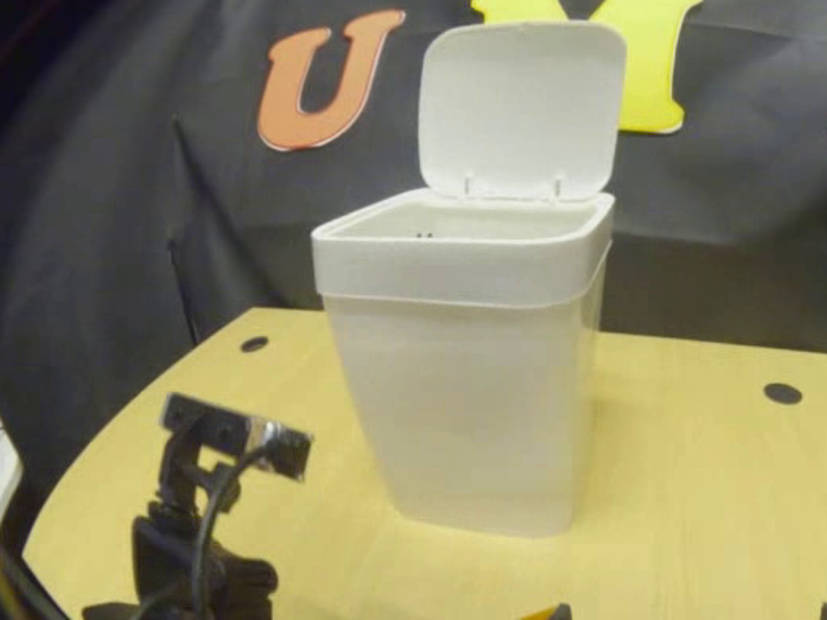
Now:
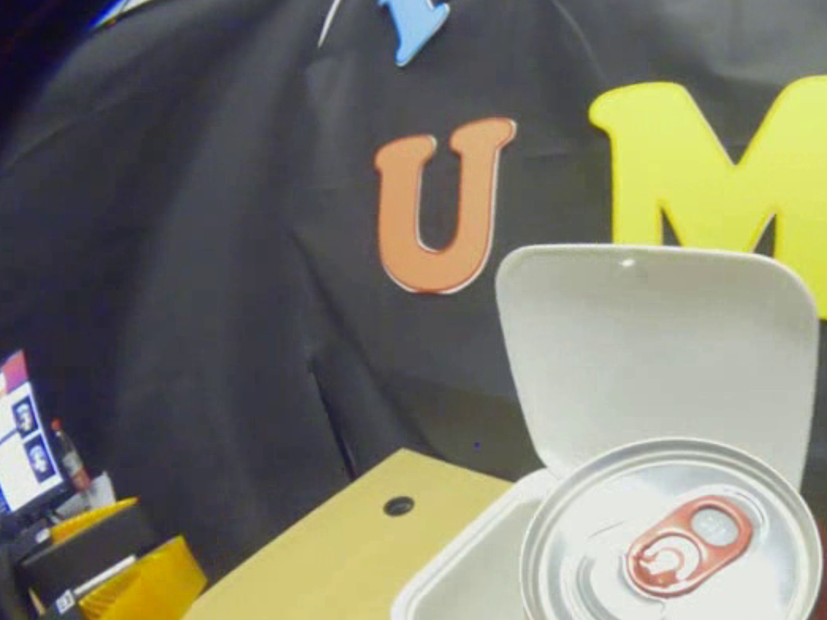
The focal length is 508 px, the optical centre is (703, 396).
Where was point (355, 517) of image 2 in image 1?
[214, 361]
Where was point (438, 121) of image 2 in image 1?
[335, 17]
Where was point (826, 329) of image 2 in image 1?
[629, 136]
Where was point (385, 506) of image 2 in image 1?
[242, 346]
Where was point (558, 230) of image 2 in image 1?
hidden
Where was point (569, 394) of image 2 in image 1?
[463, 117]
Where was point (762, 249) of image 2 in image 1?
hidden
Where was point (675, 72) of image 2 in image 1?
out of view
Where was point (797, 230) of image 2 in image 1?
hidden
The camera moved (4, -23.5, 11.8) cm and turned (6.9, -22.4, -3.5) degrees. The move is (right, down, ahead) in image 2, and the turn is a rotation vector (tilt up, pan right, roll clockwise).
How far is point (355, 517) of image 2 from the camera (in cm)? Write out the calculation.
Same point in image 1: (214, 361)
Lens distortion: too large to triangulate
Estimated depth: about 62.3 cm
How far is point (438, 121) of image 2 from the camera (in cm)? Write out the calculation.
Same point in image 1: (335, 17)
Lens distortion: too large to triangulate
Estimated depth: about 56.9 cm
